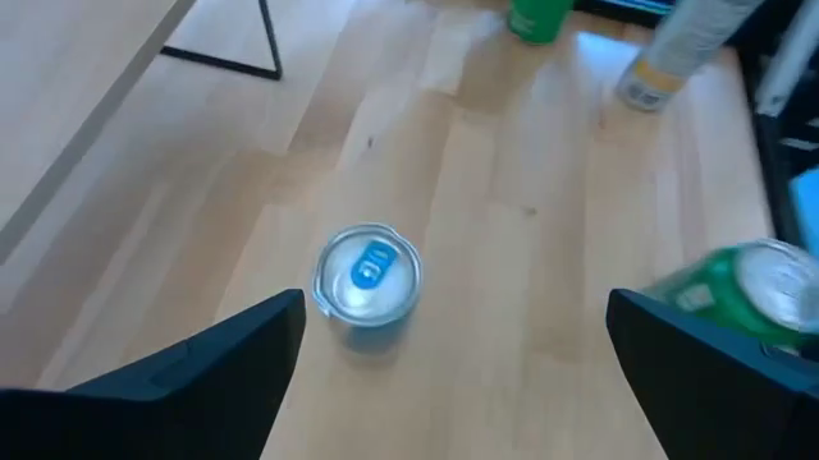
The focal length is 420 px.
How much more must the gripper move forward for its fingers to be level with the green can seen at (535, 18)?
40.4 centimetres
lateral delta fingertips to the green can seen at (535, 18)
right 12.1 centimetres
How far does the arm still need to advance before the fingertips are even with the can lid seen at (777, 268)?
11.5 centimetres
